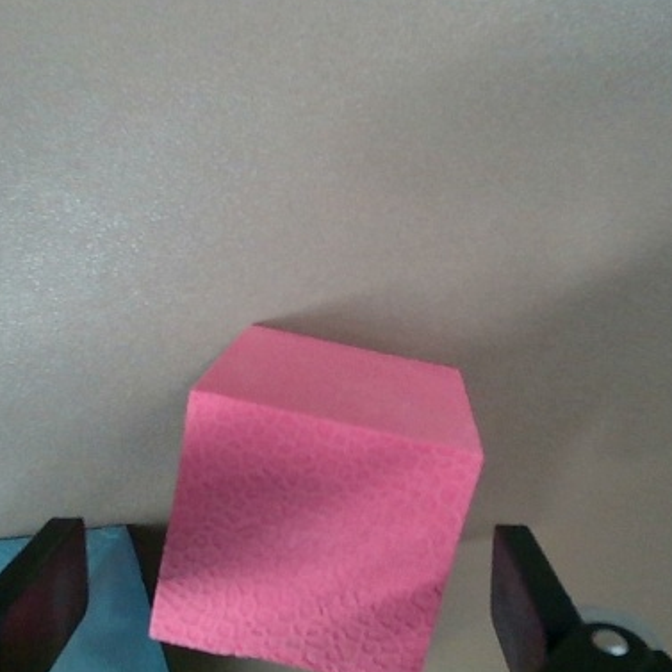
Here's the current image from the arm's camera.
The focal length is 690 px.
- Determine whether the pink block is narrower than 0.11 m. Reply YES or NO.
- YES
- How far from the camera would you say the pink block is?
- 0.137 m from the camera.
